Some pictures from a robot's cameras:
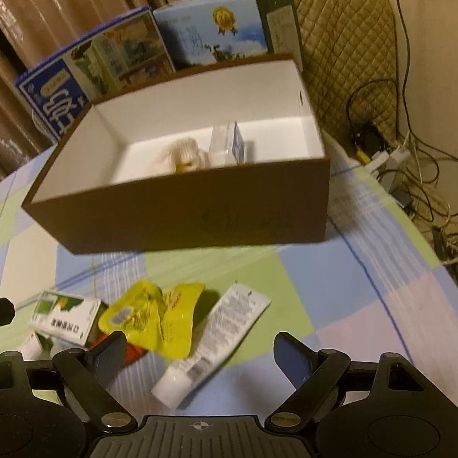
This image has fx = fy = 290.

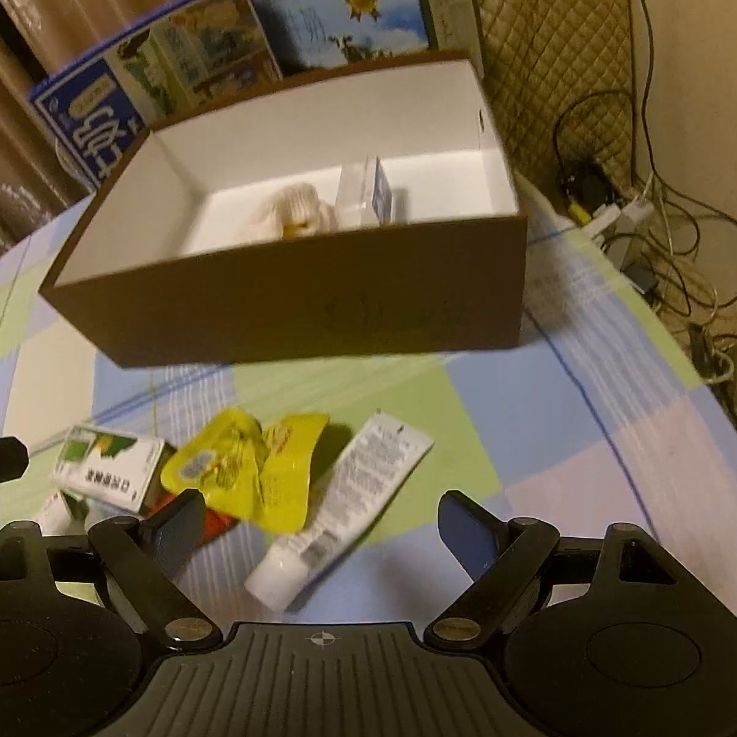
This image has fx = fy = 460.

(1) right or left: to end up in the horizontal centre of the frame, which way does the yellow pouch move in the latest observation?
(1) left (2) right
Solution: 2
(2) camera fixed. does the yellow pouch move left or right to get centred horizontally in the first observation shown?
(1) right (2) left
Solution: 1
